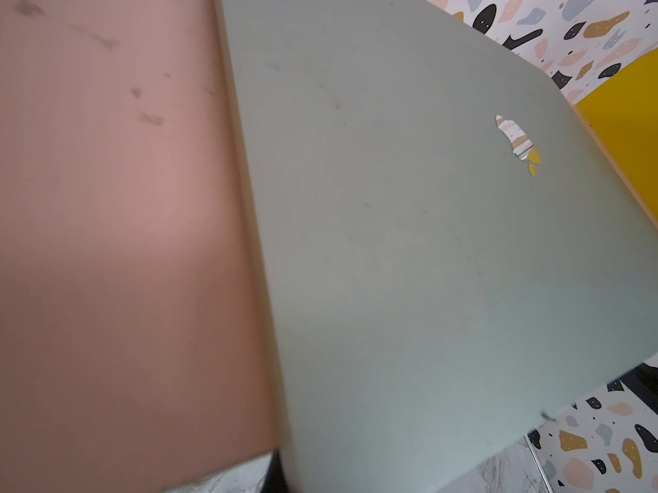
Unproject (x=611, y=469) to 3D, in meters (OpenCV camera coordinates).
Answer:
(0.558, 0.412, 0.594)

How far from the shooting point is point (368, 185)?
0.099m

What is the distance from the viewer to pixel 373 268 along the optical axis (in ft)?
0.282

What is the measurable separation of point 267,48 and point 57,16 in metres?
0.056

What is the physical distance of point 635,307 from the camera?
16.6 centimetres

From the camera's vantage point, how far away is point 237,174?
3.16 inches

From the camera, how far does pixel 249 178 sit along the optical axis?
7.7 cm

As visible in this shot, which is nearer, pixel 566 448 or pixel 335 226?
pixel 335 226

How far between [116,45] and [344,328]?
0.093 m

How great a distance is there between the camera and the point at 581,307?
136 millimetres

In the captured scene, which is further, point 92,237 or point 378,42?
point 378,42

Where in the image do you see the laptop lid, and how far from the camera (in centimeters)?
[395, 252], 9.3 centimeters

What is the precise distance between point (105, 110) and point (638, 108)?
42.4 cm

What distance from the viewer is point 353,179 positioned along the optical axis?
0.317 ft

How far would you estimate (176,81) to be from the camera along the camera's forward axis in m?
0.081

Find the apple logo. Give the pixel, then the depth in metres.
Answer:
(518, 142), 0.181 metres

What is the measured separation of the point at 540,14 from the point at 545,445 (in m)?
0.794

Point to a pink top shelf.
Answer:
[62,208]

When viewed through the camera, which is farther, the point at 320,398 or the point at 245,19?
the point at 245,19

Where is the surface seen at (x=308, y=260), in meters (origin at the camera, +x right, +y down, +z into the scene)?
(-0.006, 0.004, 0.076)
